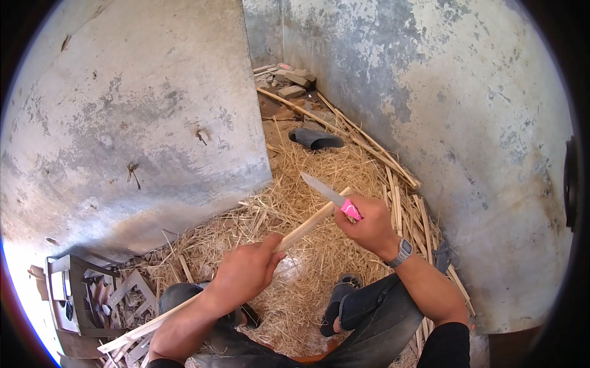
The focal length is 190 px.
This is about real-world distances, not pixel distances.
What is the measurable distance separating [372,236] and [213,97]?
0.465 meters

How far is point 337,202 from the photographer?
0.286m

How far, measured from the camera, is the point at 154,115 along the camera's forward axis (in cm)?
35.8

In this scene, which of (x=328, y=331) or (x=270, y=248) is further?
(x=328, y=331)

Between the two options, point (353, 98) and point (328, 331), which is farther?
point (353, 98)

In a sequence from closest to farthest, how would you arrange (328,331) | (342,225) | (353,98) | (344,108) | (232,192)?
(342,225) → (328,331) → (232,192) → (353,98) → (344,108)

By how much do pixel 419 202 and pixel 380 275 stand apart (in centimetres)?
43.9

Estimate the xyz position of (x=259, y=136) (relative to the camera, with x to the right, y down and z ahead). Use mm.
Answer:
(-95, -156, 600)

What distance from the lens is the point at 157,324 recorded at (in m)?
0.231

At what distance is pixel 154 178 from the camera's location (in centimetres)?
50.8

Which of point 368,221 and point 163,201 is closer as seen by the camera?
point 368,221

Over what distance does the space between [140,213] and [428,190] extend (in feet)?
4.393

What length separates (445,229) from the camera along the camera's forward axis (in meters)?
0.725

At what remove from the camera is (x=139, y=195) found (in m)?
0.515

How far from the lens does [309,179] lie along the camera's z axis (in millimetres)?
265

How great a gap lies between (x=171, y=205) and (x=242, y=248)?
0.560m

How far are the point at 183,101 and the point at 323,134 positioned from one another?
0.663 meters

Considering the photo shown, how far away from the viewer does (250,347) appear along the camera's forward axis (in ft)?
1.140

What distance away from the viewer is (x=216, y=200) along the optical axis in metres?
0.781

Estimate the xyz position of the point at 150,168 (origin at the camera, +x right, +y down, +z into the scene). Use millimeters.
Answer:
(-423, -50, 468)

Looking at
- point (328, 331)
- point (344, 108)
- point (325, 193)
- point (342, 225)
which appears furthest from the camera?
point (344, 108)

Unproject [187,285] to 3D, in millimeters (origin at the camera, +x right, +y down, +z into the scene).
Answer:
(-228, 228, 339)

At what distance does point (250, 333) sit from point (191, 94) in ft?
2.964
